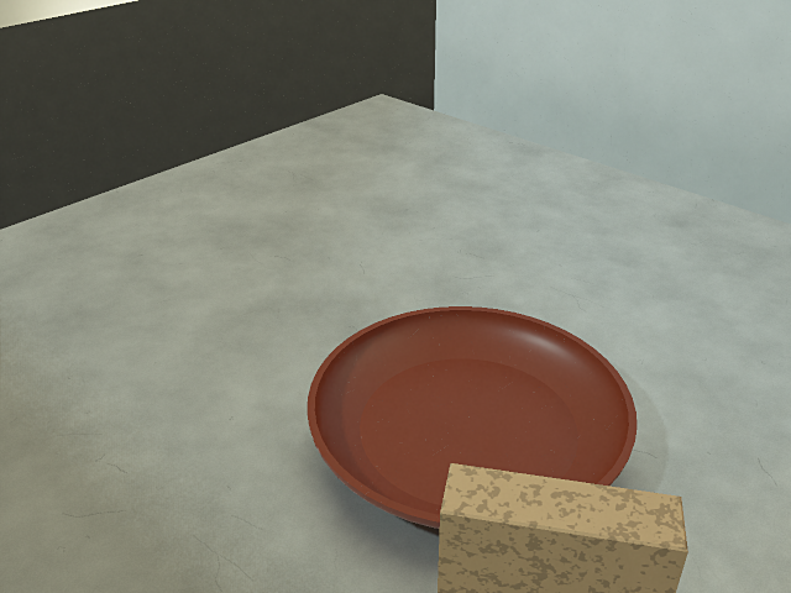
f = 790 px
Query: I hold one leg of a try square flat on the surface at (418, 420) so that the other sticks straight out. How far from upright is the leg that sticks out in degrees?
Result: 0
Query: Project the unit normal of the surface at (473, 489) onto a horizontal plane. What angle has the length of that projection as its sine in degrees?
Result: 0
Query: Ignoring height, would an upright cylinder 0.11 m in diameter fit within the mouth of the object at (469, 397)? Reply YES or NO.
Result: YES
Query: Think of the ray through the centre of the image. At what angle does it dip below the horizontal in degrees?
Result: 33
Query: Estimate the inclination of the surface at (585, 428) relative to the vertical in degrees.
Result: 67
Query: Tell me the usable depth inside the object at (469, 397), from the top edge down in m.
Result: 0.02
